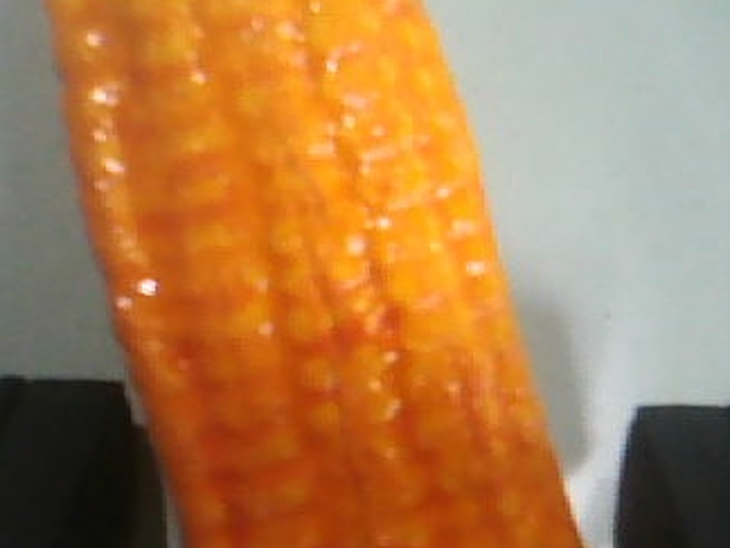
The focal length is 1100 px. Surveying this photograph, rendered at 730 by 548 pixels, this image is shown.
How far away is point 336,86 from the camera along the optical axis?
102 millimetres

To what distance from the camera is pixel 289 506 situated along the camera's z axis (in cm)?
9.8

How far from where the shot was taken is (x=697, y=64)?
5.78 inches

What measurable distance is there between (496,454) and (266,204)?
3.1cm

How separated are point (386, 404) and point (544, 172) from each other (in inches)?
2.15

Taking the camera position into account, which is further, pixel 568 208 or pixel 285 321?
pixel 568 208

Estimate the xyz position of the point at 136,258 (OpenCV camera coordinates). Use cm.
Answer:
(-2.0, -0.1, 9.9)

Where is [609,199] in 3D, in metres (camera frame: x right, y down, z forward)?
(0.033, -0.010, 0.146)

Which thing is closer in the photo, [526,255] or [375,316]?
[375,316]

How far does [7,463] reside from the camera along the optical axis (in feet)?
0.32

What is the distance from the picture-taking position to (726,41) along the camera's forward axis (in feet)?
0.48

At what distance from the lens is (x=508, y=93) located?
14.2cm

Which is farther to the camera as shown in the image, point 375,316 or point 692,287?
point 692,287

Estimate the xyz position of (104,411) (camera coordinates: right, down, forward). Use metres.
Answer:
(-0.024, 0.013, 0.104)

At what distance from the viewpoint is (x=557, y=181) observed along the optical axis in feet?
0.47

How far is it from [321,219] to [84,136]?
2.2 cm

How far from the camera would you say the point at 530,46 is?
0.14 metres

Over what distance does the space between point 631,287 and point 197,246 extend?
70 millimetres

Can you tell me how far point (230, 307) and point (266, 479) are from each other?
0.051ft

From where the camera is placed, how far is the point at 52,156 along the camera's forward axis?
130 mm

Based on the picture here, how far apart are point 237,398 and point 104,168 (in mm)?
24
